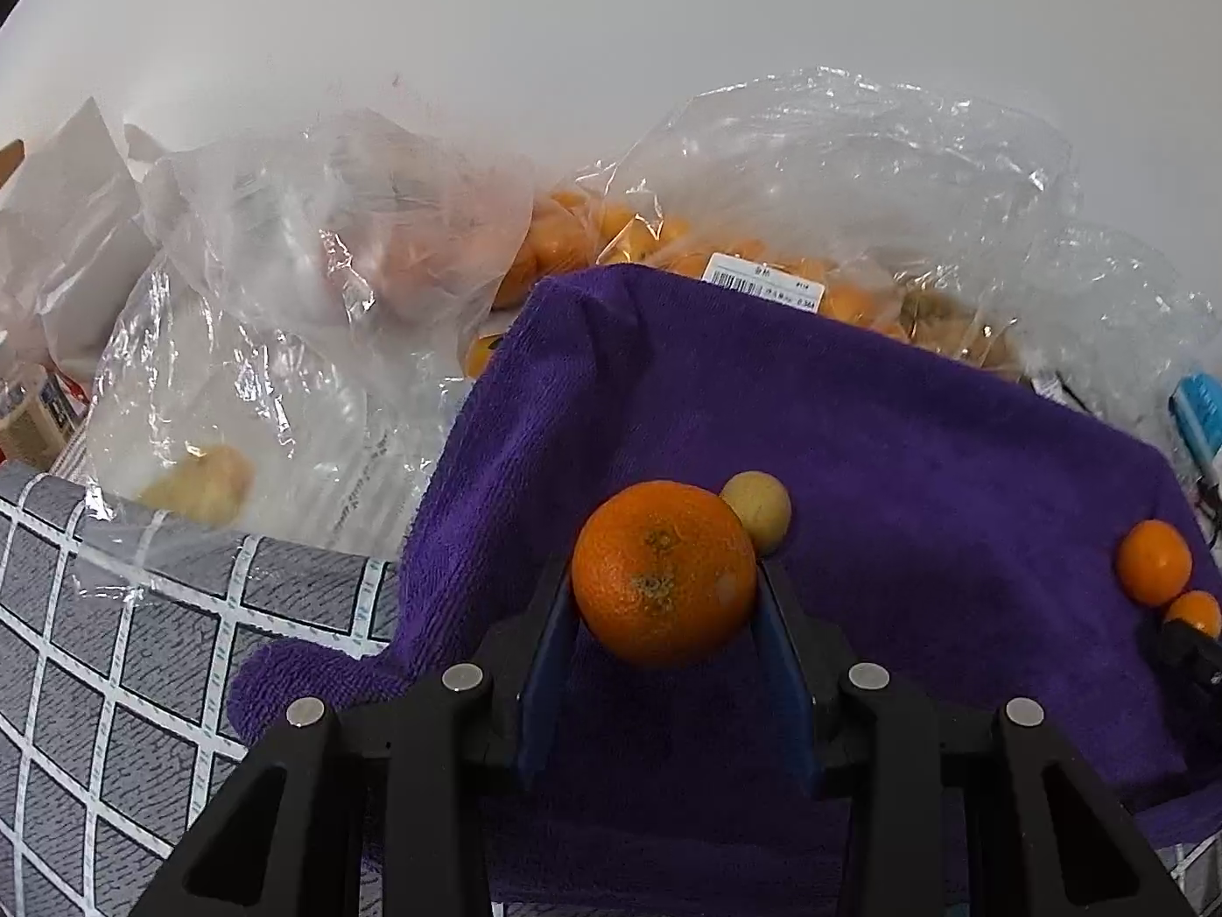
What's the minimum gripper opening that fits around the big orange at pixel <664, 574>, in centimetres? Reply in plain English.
In reality, the big orange at pixel <664, 574> is 3.8 cm wide.
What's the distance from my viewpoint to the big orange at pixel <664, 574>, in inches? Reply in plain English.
In camera coordinates, the big orange at pixel <664, 574> has a depth of 3.9 in.
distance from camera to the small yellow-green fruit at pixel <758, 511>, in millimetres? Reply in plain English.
The distance between the lens and the small yellow-green fruit at pixel <758, 511> is 155 mm.
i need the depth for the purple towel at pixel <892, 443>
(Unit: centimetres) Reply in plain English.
From the lens, the purple towel at pixel <892, 443> is about 21.7 cm away.
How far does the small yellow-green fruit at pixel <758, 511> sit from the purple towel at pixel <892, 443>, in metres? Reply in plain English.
The segment joining the purple towel at pixel <892, 443> and the small yellow-green fruit at pixel <758, 511> has a length of 0.096 m.
